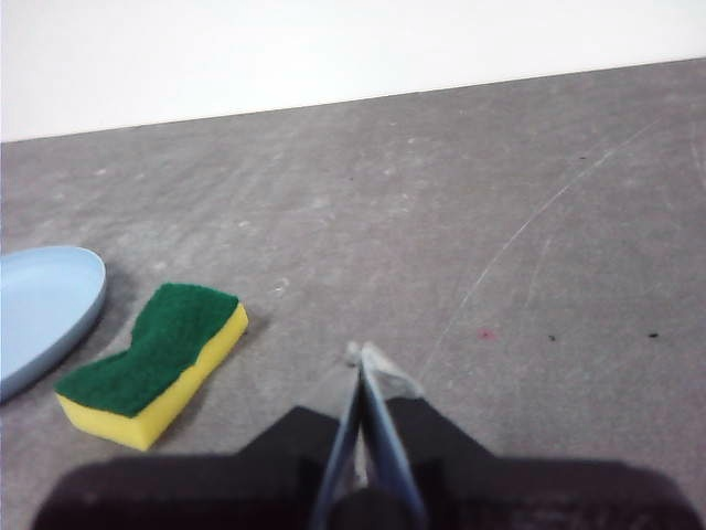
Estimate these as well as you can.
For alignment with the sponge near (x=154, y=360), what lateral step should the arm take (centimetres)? left 11.8
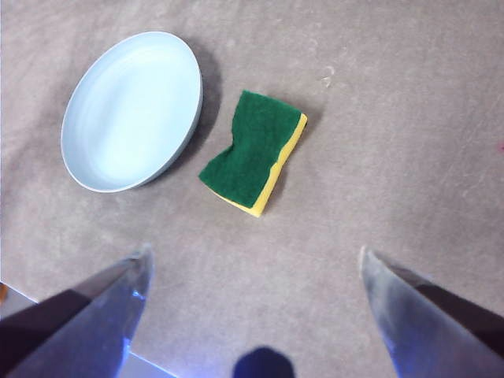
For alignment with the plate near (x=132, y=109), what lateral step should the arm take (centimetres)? left 15.3
